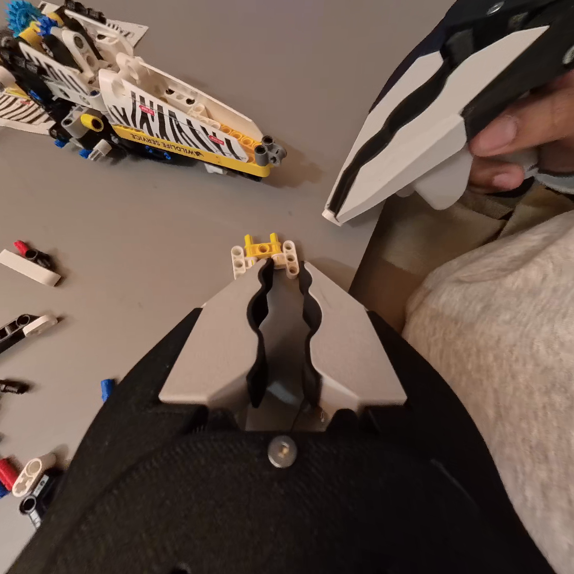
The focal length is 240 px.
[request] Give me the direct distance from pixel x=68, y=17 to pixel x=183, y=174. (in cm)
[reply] 9.2 centimetres.
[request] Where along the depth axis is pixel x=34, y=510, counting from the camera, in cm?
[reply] 10.7 centimetres.
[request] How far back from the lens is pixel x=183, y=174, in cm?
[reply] 17.6 centimetres.
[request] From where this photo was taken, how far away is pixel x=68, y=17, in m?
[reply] 0.135 metres.
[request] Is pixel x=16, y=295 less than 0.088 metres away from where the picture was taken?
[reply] No.
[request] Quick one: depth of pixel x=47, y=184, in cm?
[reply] 16.9 centimetres.
